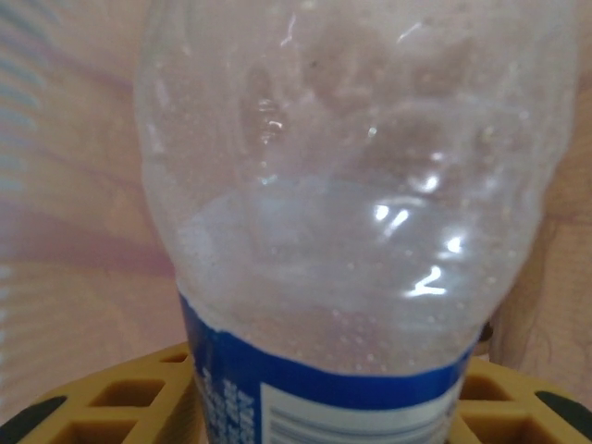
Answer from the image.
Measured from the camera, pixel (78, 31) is 30.9 centimetres away.
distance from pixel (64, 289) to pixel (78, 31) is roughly 22.2 centimetres
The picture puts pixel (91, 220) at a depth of 30.0 centimetres.
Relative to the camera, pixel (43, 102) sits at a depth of 30.8 centimetres.
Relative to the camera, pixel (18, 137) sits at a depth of 30.2 centimetres.
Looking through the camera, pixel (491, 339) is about 26.9 centimetres away.
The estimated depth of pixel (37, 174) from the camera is 30.2 centimetres.
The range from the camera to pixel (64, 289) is 29.9 centimetres.
